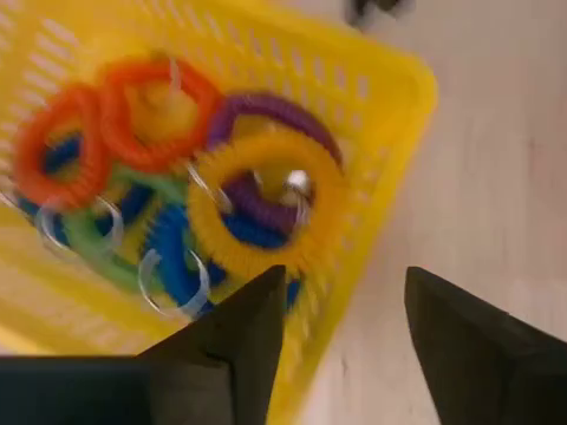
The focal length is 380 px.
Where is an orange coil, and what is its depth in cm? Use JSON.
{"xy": [72, 194], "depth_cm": 14.1}
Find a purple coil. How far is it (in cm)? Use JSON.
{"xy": [264, 104], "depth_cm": 13.6}
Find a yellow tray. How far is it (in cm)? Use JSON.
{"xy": [21, 45], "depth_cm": 15.9}
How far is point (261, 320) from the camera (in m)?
0.079
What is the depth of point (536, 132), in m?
0.147
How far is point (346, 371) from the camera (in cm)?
15.4
